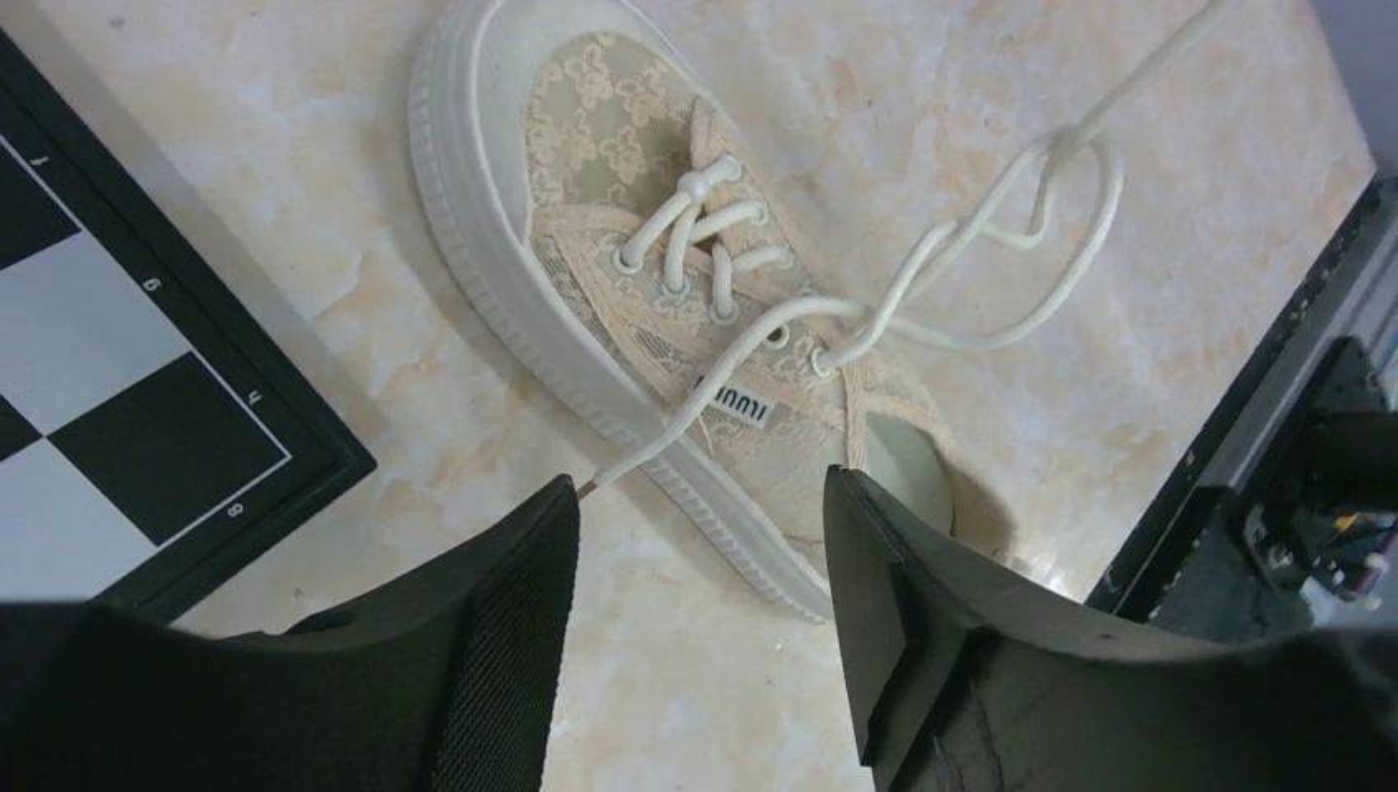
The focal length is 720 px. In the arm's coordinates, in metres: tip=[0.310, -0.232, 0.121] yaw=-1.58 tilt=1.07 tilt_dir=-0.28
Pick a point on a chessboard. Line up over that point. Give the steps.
Chessboard: at (177, 449)
Spot straight below the gripper: (576, 490)
Error right in the picture ≈ -0.108 m
Error up in the picture ≈ 0.009 m
Picture right, in the arm's axes = (cos(yaw), sin(yaw)) = (cos(-1.58), sin(-1.58)) = (-0.009, -1.000)
Picture up, in the arm's axes = (-sin(yaw), cos(yaw)) = (1.000, -0.009)
Move = error right * picture right + error up * picture up = -0.108 * (-0.009, -1.000) + 0.009 * (1.000, -0.009) = (0.010, 0.108) m
Goal = tip + move = (0.310, -0.232) + (0.010, 0.108) = (0.320, -0.124) m
Distance to move = sqrt(0.010^2 + 0.108^2) = 0.108 m
Already lined up (within 0.02 m)? 0.108 >= 0.02, so no
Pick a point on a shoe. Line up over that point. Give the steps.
Shoe: at (638, 268)
Spot straight below the gripper: (576, 490)
Error right in the picture ≈ 0.002 m
Error up in the picture ≈ 0.063 m
Picture right, in the arm's axes = (cos(yaw), sin(yaw)) = (cos(-1.58), sin(-1.58)) = (-0.009, -1.000)
Picture up, in the arm's axes = (-sin(yaw), cos(yaw)) = (1.000, -0.009)
Move = error right * picture right + error up * picture up = 0.002 * (-0.009, -1.000) + 0.063 * (1.000, -0.009) = (0.063, -0.003) m
Goal = tip + move = (0.310, -0.232) + (0.063, -0.003) = (0.373, -0.235) m
Distance to move = sqrt(0.063^2 + (-0.003)^2) = 0.063 m
Already lined up (within 0.02 m)? 0.063 >= 0.02, so no
